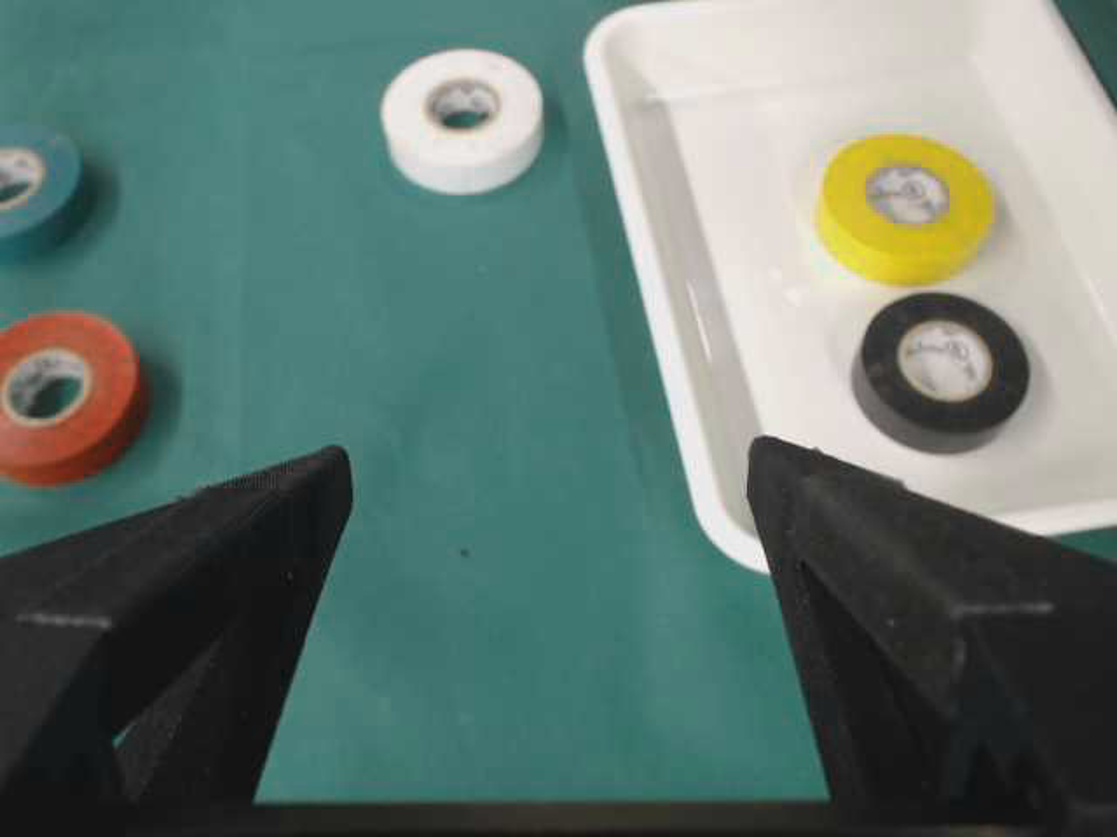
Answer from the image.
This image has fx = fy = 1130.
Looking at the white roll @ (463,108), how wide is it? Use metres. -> Just about 0.073 m.
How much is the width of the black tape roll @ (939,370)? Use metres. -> Best guess: 0.062 m.
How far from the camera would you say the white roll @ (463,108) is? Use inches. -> 21.5 in.
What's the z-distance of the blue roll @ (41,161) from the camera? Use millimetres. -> The blue roll @ (41,161) sits about 517 mm away.
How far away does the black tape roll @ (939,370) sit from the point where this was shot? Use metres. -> The camera is 0.454 m from the black tape roll @ (939,370).
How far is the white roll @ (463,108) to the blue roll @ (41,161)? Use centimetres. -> About 19.5 cm, straight-line.
